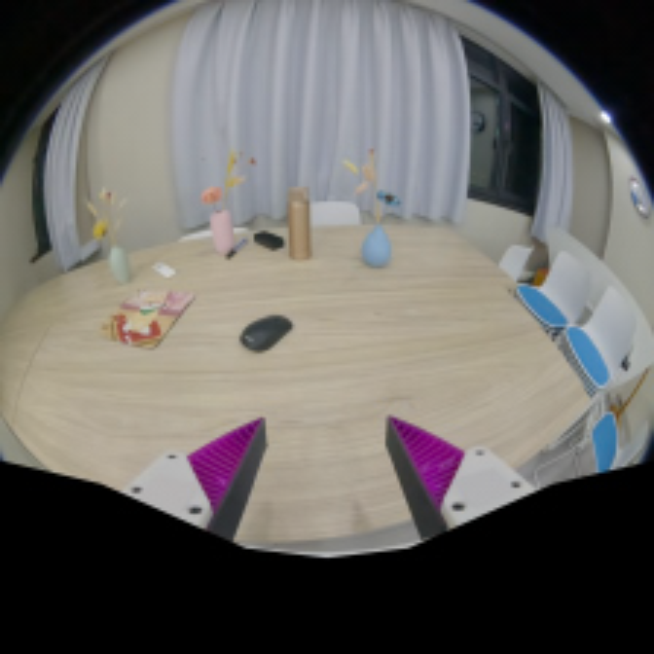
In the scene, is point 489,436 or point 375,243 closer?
point 489,436

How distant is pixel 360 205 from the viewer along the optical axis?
1.339 meters

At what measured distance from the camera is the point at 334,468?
29.9cm

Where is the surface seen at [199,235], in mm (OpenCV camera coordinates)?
(-538, -385, 935)

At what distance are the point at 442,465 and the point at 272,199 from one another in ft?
4.350

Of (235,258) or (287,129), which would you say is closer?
(235,258)

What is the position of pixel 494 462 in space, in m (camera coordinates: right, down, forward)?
(0.074, 0.060, 0.081)

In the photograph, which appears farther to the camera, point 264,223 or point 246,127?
point 264,223

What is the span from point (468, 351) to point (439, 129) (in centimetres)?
132.8

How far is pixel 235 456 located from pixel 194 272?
27.79 inches

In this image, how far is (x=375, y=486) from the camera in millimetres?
279

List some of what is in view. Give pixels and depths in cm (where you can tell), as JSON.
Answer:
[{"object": "small plant", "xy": [112, 235]}, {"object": "tall brown cylinder", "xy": [299, 220], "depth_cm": 65.7}, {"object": "pale blue rounded vase", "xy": [375, 249], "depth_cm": 67.1}, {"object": "colourful packet", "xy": [147, 316], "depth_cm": 51.5}, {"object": "dark computer mouse", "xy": [267, 331], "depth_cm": 45.7}, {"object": "light wooden table", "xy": [351, 366], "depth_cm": 43.8}]

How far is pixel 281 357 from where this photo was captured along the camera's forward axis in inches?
17.62

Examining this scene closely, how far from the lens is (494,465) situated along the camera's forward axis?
3.10 inches

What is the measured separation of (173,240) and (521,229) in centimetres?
269.6

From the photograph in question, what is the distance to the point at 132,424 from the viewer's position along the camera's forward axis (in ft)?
1.003

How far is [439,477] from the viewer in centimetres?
8.6

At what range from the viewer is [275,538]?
0.218 metres
